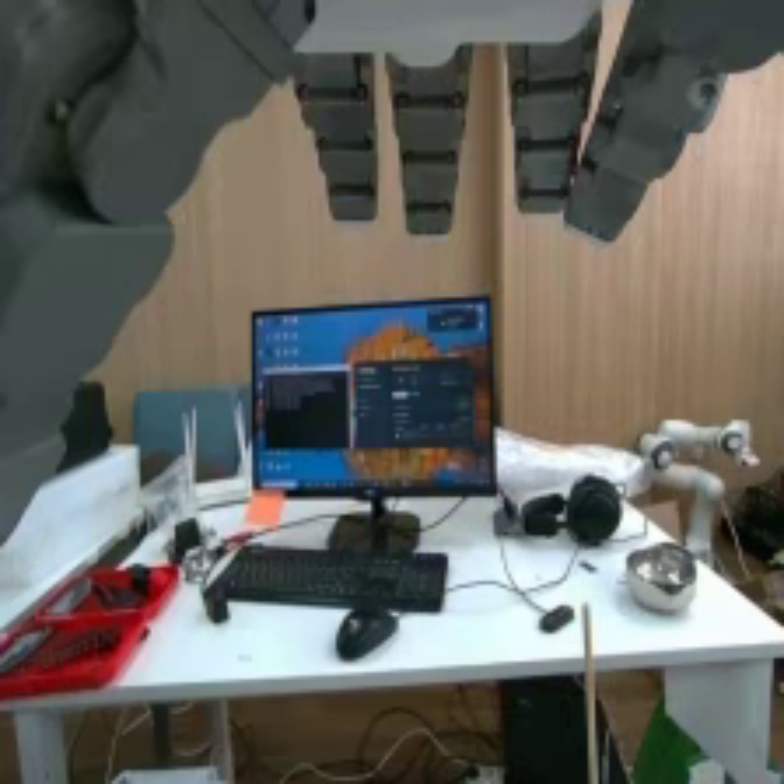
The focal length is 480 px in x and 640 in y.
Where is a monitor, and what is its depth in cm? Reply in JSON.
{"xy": [372, 404], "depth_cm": 105.9}
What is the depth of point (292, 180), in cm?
268.0
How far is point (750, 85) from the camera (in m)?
2.587
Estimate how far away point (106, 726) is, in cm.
170.6
